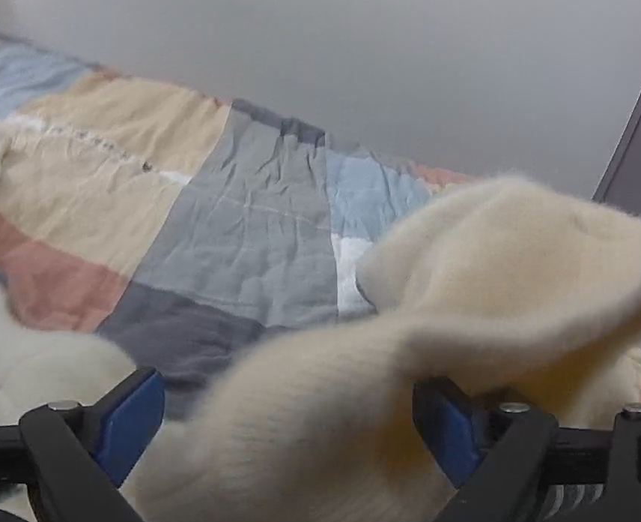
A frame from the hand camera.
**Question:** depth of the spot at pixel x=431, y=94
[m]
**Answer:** 1.76 m

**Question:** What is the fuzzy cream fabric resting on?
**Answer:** The fuzzy cream fabric is resting on a quilt.

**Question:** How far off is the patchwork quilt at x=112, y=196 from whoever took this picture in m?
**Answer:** 0.50 m

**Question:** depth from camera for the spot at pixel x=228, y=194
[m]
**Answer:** 0.59 m

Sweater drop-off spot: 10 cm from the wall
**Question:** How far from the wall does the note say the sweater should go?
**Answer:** The note says the sweater should go 10 cm from the wall.

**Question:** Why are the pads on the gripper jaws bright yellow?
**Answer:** They aren't yellow; the pads are blue.

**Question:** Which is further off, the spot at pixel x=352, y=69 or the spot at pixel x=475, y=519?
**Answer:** the spot at pixel x=352, y=69

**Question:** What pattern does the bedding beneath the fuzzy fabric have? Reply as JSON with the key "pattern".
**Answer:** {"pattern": "patchwork"}

